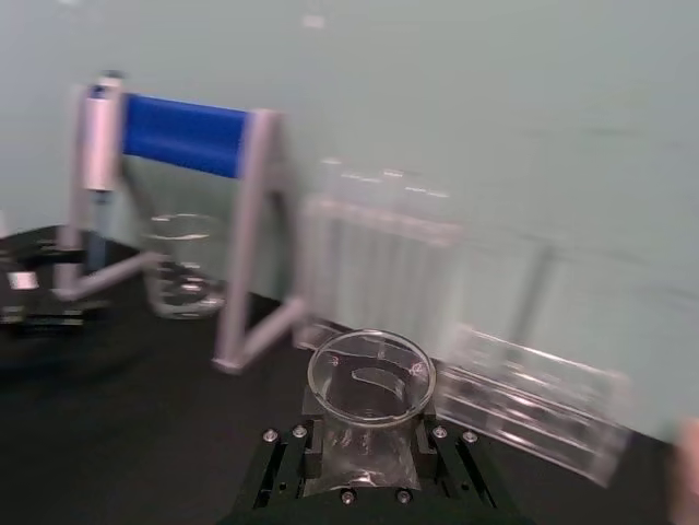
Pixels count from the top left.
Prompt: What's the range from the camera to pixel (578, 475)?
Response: About 384 millimetres

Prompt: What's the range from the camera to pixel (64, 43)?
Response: About 650 millimetres

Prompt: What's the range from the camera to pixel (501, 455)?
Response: About 397 millimetres

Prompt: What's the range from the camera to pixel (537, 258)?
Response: About 426 millimetres

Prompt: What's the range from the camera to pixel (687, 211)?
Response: About 355 millimetres

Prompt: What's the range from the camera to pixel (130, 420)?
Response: About 399 millimetres

